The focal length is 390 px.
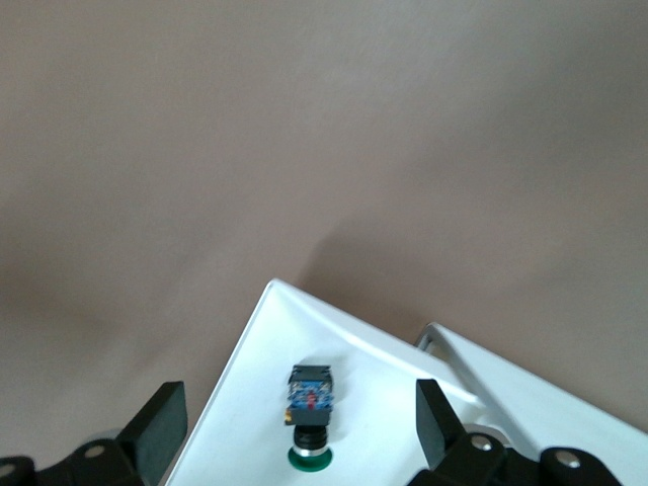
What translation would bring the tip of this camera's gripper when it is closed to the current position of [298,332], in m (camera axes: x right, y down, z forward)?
(-0.013, 0.013, 0.162)

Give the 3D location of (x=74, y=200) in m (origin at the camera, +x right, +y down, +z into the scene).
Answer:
(-0.250, -0.043, 0.386)

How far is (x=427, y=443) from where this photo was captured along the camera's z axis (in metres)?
0.13

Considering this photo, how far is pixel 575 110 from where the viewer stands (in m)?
0.38

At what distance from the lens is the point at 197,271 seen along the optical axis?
1.316 feet

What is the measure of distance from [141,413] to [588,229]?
0.44 m

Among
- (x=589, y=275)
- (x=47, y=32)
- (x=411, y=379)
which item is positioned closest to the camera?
(x=411, y=379)

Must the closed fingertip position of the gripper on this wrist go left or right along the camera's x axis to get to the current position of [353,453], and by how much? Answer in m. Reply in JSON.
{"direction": "right", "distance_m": 0.035}

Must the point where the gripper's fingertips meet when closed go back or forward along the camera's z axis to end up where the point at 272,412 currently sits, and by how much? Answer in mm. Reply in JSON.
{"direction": "forward", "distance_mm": 174}

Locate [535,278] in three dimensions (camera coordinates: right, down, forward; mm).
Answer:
(219, 36, 409)

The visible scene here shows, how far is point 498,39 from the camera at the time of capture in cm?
36.8

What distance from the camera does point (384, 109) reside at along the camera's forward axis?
377 mm

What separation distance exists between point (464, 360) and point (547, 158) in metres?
0.22

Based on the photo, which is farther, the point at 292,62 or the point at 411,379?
the point at 292,62

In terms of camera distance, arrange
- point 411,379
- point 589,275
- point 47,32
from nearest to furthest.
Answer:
1. point 411,379
2. point 47,32
3. point 589,275

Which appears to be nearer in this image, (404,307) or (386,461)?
(386,461)

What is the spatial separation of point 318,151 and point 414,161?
95mm

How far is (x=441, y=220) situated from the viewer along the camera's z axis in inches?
15.60

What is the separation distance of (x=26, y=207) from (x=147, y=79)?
6.93 inches

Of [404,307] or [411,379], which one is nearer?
[411,379]

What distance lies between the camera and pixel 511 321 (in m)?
0.42

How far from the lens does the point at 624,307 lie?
1.367ft

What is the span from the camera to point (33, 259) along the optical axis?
1.297 ft

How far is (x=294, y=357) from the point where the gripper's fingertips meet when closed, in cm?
17.1

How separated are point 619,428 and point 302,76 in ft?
1.51

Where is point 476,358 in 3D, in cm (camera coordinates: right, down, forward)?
(13.4, 10.2, 34.8)

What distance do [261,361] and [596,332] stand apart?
36.0cm
